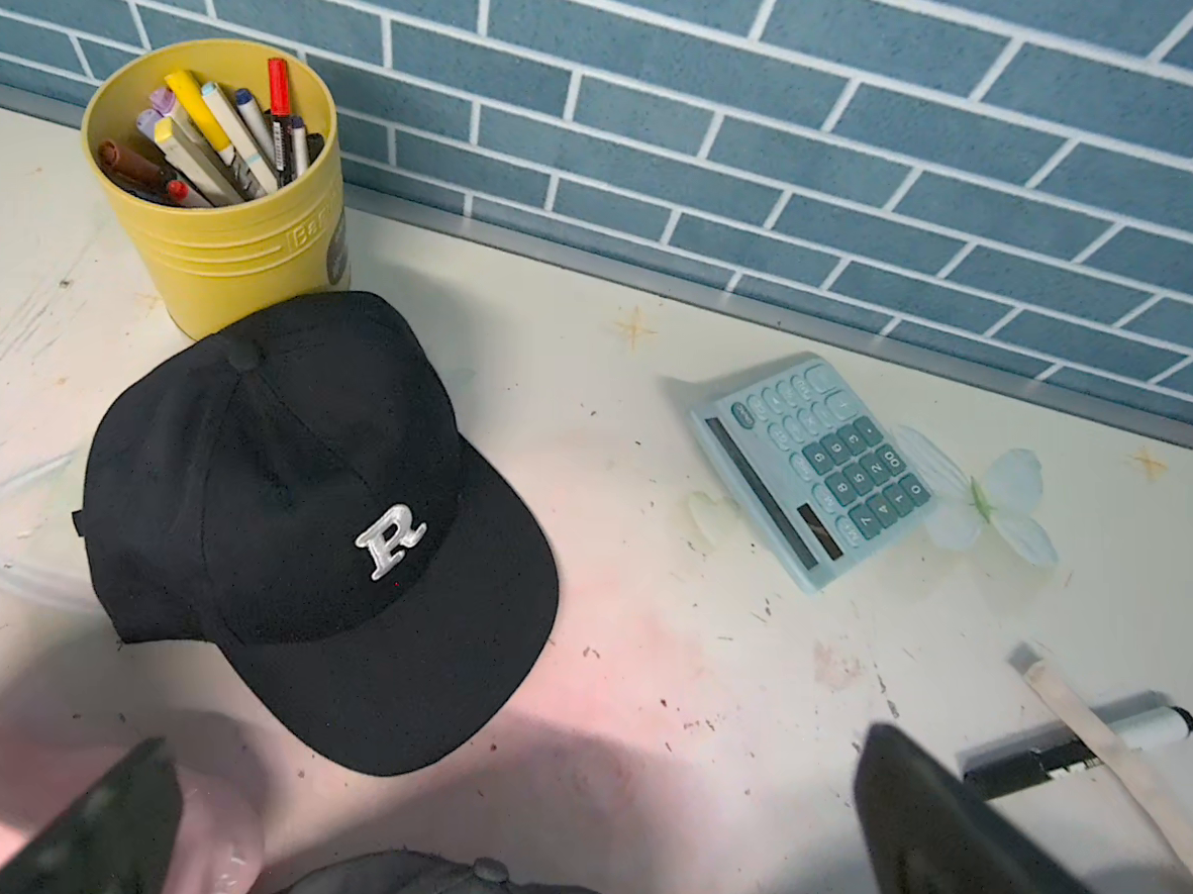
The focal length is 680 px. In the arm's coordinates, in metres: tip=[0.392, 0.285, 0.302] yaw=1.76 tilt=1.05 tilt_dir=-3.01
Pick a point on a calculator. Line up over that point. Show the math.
Calculator: pixel (812, 467)
Going straight down, the gripper lands at: (439, 826)
Gap right in the picture ≈ 0.228 m
Gap up in the picture ≈ 0.186 m
Picture right, in the arm's axes = (cos(yaw), sin(yaw)) = (cos(1.76), sin(1.76)) = (-0.188, 0.982)
Picture up, in the arm's axes = (-sin(yaw), cos(yaw)) = (-0.982, -0.188)
Move = gap right × picture right + gap up × picture up = 0.228 × (-0.188, 0.982) + 0.186 × (-0.982, -0.188) = (-0.226, 0.189) m
New position = tip + move = (0.392, 0.285) + (-0.226, 0.189) = (0.166, 0.474) m
Distance to move = √((-0.226)² + 0.189²) = 0.295 m
Already lined up (within 0.02 m)? 0.295 ≥ 0.02, so no
